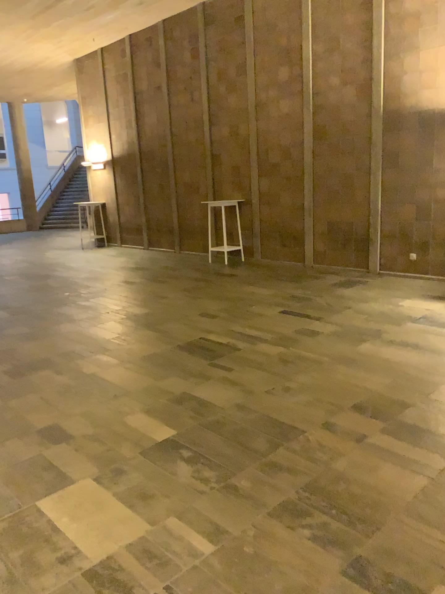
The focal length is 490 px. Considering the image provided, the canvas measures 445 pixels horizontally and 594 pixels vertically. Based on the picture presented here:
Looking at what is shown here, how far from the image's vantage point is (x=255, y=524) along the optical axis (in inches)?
87.8

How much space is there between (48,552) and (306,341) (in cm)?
305

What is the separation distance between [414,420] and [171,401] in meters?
1.64

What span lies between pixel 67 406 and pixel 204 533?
1.71 m

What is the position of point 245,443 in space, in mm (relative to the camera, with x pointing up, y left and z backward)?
(-906, -143, -2924)

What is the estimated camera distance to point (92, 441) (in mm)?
3029

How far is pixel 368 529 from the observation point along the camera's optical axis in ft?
7.11

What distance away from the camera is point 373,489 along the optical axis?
2430mm

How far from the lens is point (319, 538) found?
2.12 m

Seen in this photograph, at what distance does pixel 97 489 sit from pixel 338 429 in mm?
1453

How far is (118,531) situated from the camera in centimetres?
222

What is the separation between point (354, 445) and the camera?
2832mm

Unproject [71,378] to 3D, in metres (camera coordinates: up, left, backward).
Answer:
(-0.72, 1.23, -4.03)

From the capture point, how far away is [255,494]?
2.44 metres

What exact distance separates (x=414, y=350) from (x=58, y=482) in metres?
3.11

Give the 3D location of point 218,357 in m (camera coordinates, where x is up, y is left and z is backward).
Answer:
(-0.60, 0.03, -4.39)

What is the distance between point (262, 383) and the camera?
3.80 metres
